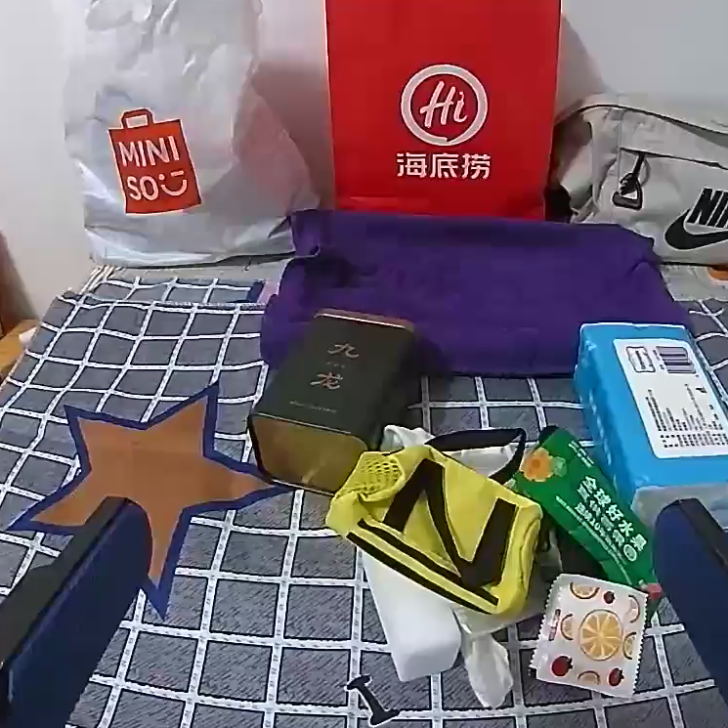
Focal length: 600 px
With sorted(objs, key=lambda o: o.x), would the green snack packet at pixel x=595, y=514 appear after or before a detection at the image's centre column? after
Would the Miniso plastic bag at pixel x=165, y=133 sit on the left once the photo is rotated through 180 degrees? no
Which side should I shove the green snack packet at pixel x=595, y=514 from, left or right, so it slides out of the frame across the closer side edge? left
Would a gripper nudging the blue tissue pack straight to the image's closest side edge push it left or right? right
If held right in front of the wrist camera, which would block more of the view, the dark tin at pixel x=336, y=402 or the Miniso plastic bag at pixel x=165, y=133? the Miniso plastic bag
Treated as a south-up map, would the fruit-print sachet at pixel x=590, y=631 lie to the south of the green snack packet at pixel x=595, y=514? no
